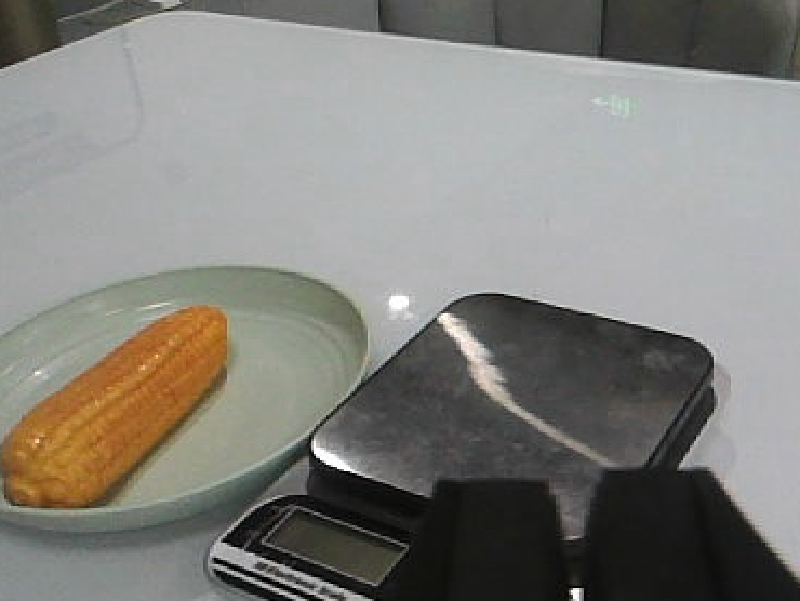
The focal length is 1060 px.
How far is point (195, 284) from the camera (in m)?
0.59
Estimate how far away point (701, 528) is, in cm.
10.4
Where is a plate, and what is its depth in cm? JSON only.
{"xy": [299, 336], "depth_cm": 56.1}
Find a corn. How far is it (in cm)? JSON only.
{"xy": [96, 429], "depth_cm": 44.6}
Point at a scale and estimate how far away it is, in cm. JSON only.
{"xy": [524, 390], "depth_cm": 45.9}
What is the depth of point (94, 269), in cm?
66.0
